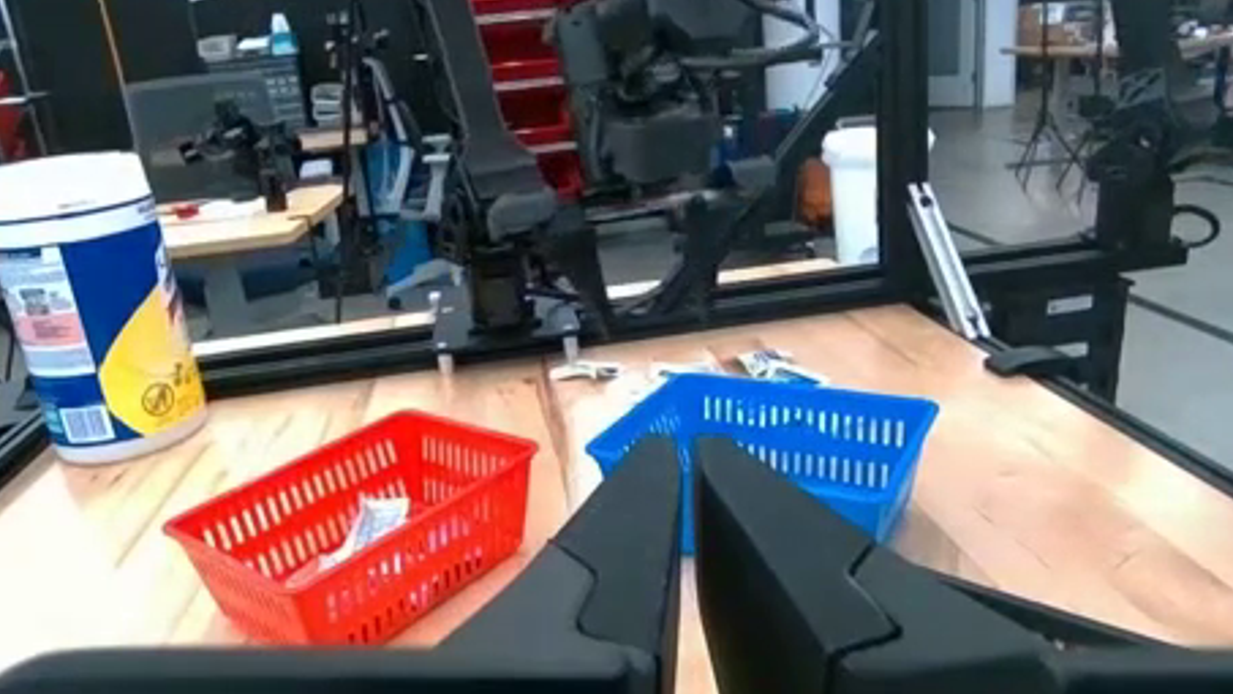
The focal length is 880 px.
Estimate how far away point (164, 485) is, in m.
0.605
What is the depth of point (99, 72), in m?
3.217
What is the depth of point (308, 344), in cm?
80.1
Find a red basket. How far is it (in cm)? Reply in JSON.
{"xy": [265, 526], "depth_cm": 45.1}
